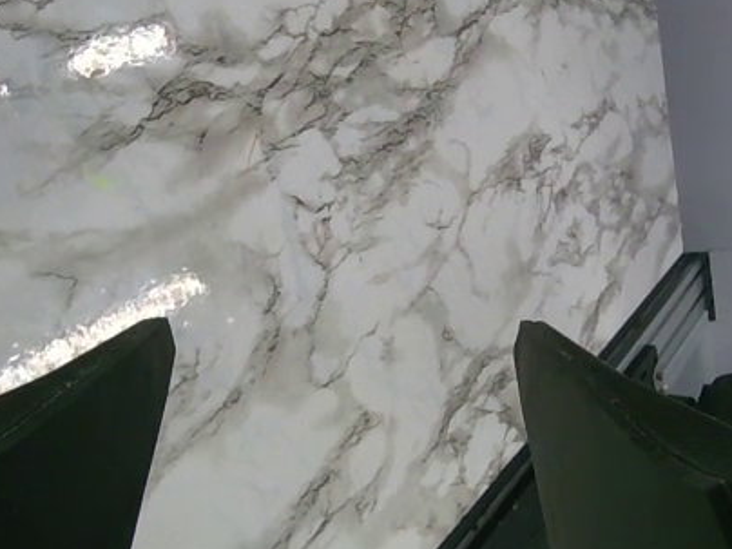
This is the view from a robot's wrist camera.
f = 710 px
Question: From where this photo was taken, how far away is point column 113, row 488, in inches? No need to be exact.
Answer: about 5 in

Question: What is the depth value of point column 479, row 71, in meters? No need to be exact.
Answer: about 0.48 m

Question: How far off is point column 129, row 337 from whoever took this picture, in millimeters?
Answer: about 131 mm

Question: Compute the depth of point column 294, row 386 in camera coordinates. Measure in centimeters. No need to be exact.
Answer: about 35 cm

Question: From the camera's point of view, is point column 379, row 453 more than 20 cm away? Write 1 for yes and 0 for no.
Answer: 1

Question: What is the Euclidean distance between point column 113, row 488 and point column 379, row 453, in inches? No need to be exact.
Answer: about 12 in

